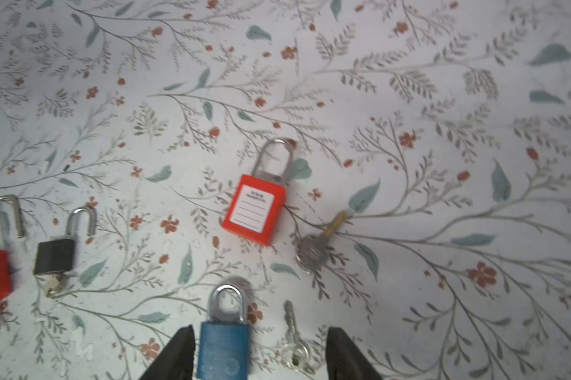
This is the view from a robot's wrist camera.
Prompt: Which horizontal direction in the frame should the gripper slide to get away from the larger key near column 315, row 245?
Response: Left

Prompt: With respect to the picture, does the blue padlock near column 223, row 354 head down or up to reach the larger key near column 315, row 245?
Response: Up

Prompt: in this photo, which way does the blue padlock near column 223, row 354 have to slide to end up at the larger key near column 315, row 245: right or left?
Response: Right

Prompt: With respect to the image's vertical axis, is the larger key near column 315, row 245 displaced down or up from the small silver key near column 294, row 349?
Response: Up

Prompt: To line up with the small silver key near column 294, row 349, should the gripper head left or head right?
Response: Right

